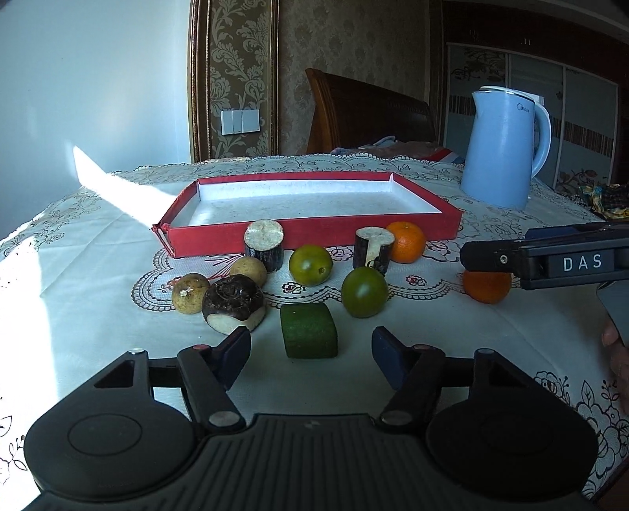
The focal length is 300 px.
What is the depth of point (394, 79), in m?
1.85
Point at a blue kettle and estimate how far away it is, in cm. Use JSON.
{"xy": [501, 167], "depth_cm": 43.7}
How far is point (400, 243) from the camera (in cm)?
25.5
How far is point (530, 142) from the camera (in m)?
0.41
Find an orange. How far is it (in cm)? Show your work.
Pixel: (409, 245)
Edge pixels: (405, 221), (409, 263)
Size in pixels = sqrt((409 - 405)**2 + (263 - 221)**2) = 42 px
Physical size ~ 3.9 cm
Distance from the camera = focal length * physical size / size in pixels = 300 * 3.9 / 42 = 27.9 cm
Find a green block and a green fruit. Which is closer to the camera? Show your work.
Green block: pixel (309, 329), depth ~ 15.3 cm
Green fruit: pixel (363, 290), depth ~ 18.9 cm
Comparison: 15.3 < 18.9
Closer to the camera: green block
